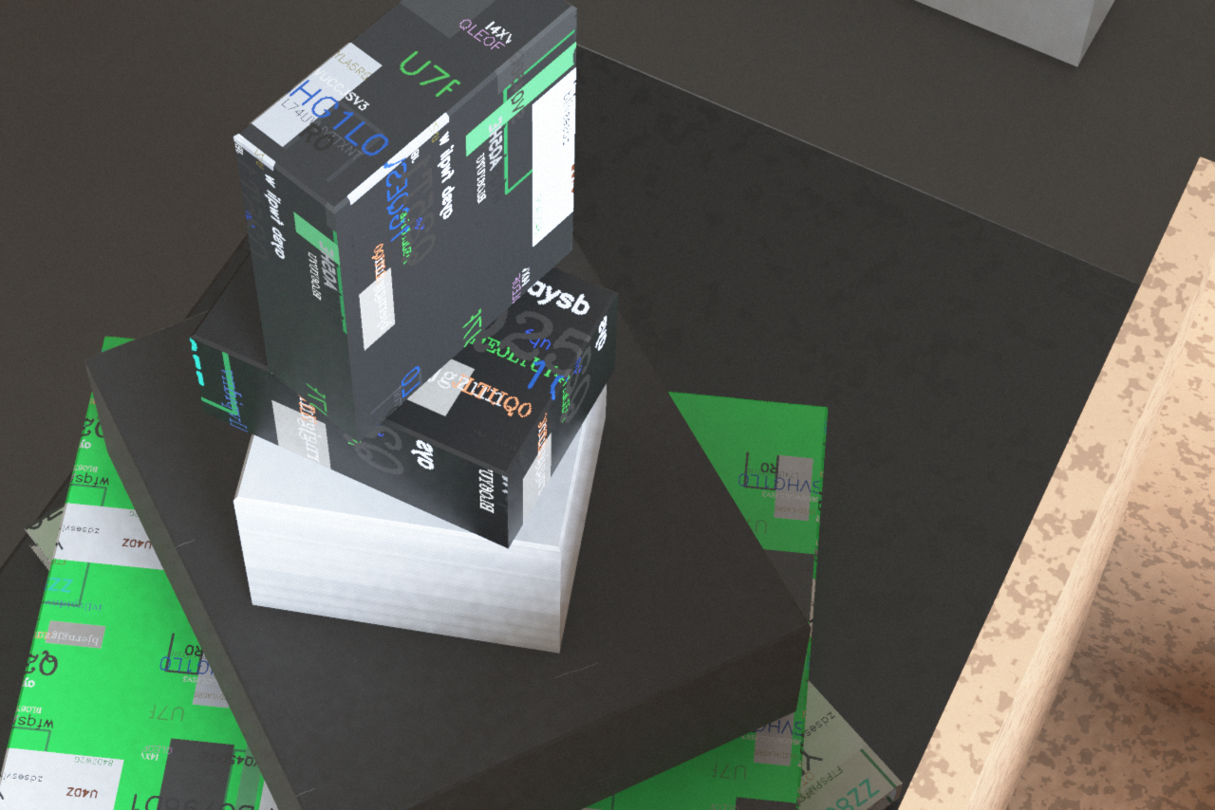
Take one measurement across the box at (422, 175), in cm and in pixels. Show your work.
True size ≈ 9.3 cm
Edges: (261, 321), (576, 37)
Apparent size = √((576 − 261)² + (321 − 37)²) = 424 px
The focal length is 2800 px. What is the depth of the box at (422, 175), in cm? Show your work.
Depth = focal length × true size / apparent size = 2800 × 9.3 / 424 = 61.4 cm
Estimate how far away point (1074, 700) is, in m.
0.785
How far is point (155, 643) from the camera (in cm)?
74.6
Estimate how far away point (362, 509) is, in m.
0.651
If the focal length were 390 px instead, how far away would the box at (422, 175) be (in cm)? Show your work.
Depth = focal length × true size / apparent size = 390 × 9.3 / 424 = 8.6 cm
